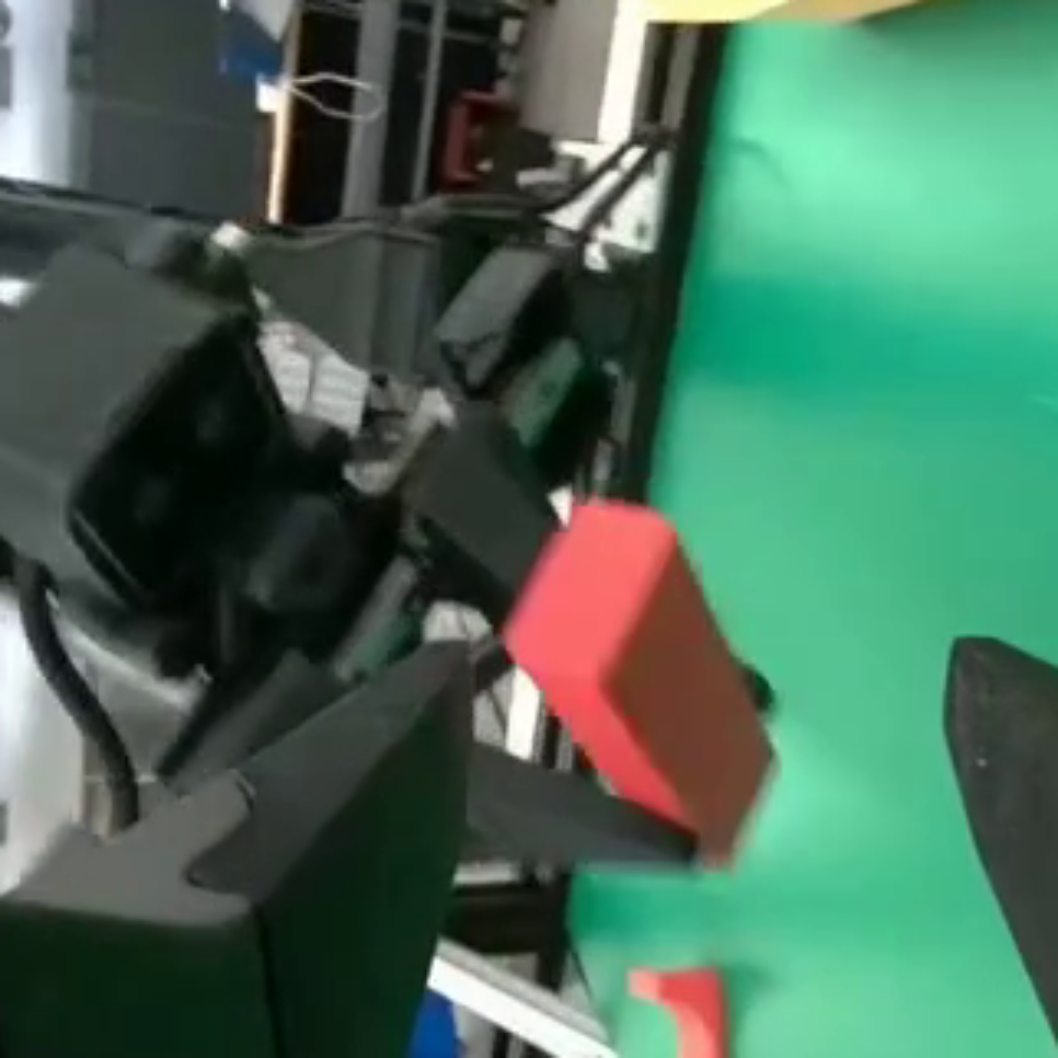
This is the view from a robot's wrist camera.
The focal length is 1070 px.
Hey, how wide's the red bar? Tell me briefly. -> Best guess: 1.0 in.
